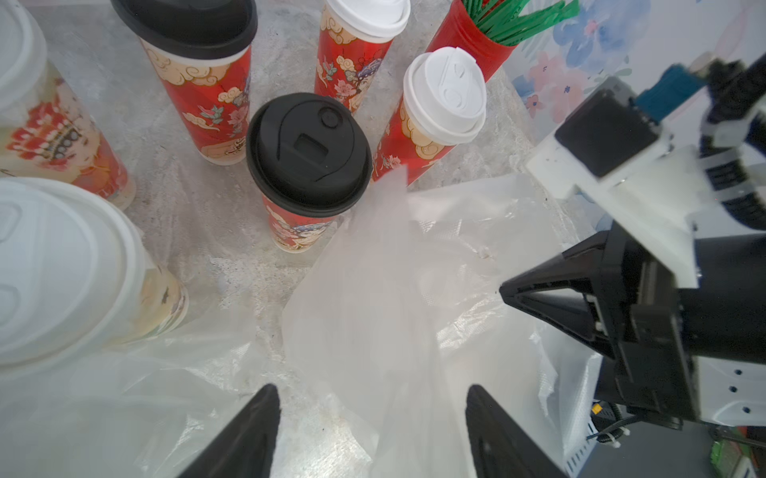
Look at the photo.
the black-lidded cup near x=309, y=158 less than 64 mm from the end effector fingertips
(Y/N) Answer: N
